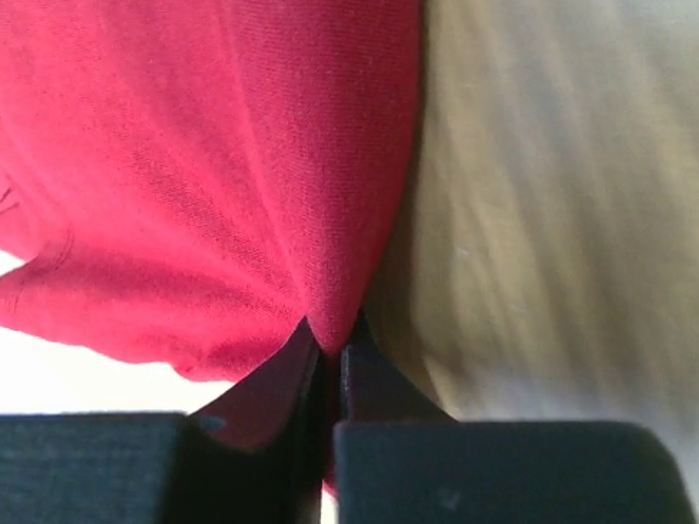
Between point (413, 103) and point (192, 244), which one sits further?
point (192, 244)

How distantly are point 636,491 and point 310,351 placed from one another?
8.0cm

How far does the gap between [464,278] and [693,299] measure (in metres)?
0.045

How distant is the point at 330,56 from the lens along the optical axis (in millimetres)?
106

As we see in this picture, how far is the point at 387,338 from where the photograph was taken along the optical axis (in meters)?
0.150

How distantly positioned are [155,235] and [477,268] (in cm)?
11.8

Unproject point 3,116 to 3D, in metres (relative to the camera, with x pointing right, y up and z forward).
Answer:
(-0.138, 0.058, 0.223)

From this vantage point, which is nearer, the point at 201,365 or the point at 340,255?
the point at 340,255

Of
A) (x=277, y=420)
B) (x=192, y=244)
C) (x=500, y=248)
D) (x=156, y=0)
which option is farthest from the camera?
(x=192, y=244)

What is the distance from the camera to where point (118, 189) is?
190 millimetres

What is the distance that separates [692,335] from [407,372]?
0.235ft

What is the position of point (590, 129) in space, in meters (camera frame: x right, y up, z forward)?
(0.041, 0.023, 0.094)

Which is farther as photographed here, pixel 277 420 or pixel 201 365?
pixel 201 365

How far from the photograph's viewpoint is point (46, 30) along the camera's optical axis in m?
0.185

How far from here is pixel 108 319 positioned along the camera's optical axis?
224 millimetres

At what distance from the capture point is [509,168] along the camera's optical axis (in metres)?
0.107

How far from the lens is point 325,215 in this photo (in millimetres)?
117

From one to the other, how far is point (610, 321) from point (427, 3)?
2.76 inches

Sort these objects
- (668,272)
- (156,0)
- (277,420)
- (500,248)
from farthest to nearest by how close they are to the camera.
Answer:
1. (156,0)
2. (500,248)
3. (668,272)
4. (277,420)

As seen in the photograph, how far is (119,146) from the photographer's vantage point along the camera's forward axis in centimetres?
18.4

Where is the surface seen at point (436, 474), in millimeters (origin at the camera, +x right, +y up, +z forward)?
(5, -12, 32)

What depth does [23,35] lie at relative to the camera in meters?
0.195
